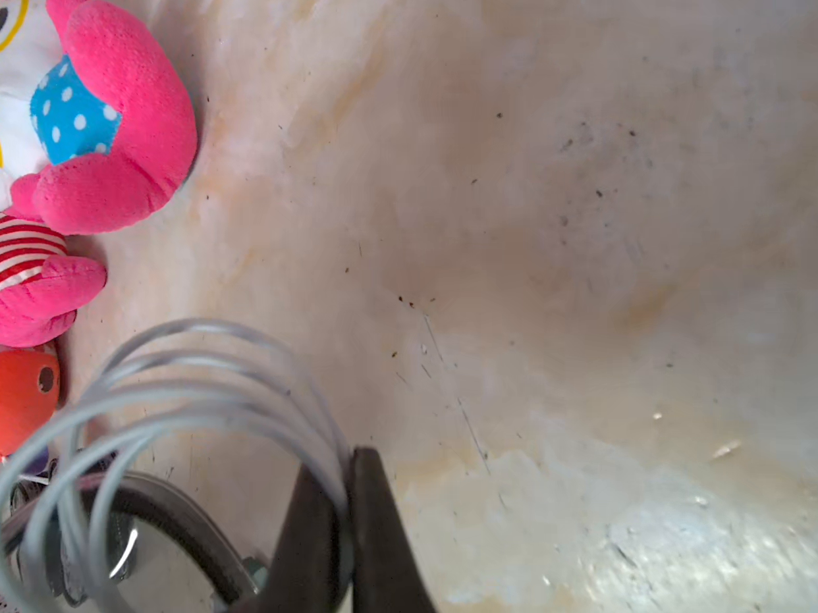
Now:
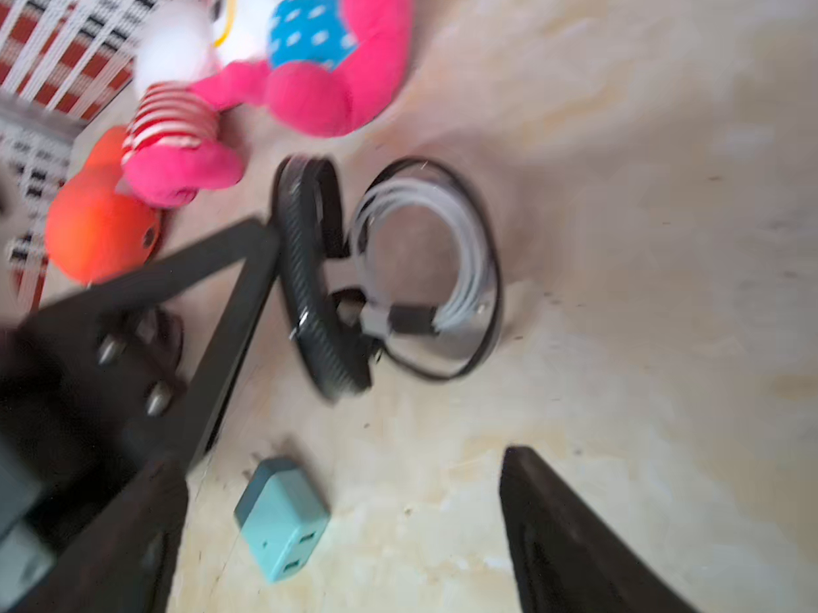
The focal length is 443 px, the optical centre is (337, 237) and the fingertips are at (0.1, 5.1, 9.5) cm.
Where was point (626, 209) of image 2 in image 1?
[435, 180]
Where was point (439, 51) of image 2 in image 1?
[221, 71]
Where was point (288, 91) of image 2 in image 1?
[61, 199]
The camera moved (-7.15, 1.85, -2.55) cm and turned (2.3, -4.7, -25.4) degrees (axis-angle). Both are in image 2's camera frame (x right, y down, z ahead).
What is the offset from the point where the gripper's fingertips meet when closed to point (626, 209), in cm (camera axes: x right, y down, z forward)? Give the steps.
Match in image 1: (435, 180)
Lens distortion: small
With the camera's turn undone = (435, 180) rotated by (-2.3, 4.7, 25.4) degrees = (484, 253)
Disparity in x = 484 - 626 = -142 px
Pixels from centre = 484 - 337 = 147 px
Depth = (focal length * move right - pixels from centre * move ahead) / disparity = (443 * (-7.15) - 147 * (-2.55)) / (-142) = (-3167.45 - (-374.85)) / (-142) = -2792.6 / (-142) = 19.7 cm
Right of the camera = (x - centre x) * depth / focal length = (626 - 337) * 19.7 / 443 = 12.9 cm
Down from the camera = (y - centre y) * depth / focal length = (209 - 237) * 19.7 / 443 = -1.2 cm
From the fingertips = (right, down, depth) - fingertips = (12.9, -1.2, 19.7) - (0.1, 5.1, 9.5) = (12.8, -6.3, 10.2) cm
Is that point where the fingertips would close? no
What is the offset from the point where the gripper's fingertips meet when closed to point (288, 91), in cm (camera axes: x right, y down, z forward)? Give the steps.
Match in image 1: (61, 199)
Lens distortion: small
With the camera's turn undone = (61, 199) rotated by (-2.3, 4.7, 25.4) degrees = (146, 116)
Disparity in x = 146 - 288 = -142 px
Pixels from centre = 146 - 337 = -191 px
Depth = (focal length * move right - pixels from centre * move ahead) / disparity = (443 * (-7.15) - (-191) * (-2.55)) / (-142) = (-3167.45 - 487.05) / (-142) = -3654.5 / (-142) = 25.7 cm
Right of the camera: about -2.8 cm
Down from the camera: about -7.9 cm
From the fingertips = (right, down, depth) - fingertips = (-2.8, -7.9, 25.7) - (0.1, 5.1, 9.5) = (-2.9, -13.0, 16.2) cm
Is that point where the fingertips would close? no
